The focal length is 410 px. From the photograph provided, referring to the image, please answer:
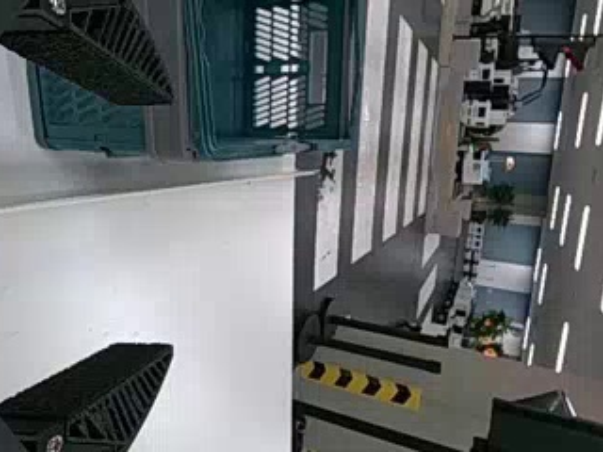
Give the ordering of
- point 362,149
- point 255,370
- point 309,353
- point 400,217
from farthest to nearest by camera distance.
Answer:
point 400,217 > point 362,149 > point 309,353 > point 255,370

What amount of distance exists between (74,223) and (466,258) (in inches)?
595.71

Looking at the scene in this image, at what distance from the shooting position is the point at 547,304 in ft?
33.25

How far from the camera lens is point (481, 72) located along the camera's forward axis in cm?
824.8

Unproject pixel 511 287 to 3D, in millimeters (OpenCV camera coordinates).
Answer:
(7239, 2113, 13581)

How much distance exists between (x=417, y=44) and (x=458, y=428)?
13.027ft

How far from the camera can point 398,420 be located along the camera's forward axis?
99.03 inches

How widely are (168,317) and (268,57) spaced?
357mm

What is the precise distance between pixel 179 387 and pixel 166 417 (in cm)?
3.7

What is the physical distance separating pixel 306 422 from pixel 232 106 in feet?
8.77

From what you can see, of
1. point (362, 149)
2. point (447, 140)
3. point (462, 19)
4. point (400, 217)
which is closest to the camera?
point (362, 149)

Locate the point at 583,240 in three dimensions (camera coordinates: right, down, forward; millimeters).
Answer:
(5300, 267, 7303)

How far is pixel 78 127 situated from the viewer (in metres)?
0.31

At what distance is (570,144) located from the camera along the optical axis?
1024.1 cm

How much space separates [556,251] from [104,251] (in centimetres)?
1161.0

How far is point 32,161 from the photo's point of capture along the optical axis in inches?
13.07

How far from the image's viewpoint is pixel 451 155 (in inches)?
284.23

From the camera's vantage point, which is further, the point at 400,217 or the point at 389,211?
the point at 400,217

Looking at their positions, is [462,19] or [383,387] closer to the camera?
[383,387]

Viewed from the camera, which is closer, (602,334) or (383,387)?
(383,387)

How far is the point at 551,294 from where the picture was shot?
9.76m

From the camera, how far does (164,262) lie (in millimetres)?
480

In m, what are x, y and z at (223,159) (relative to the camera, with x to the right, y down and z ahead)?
(-0.054, -0.047, 0.291)
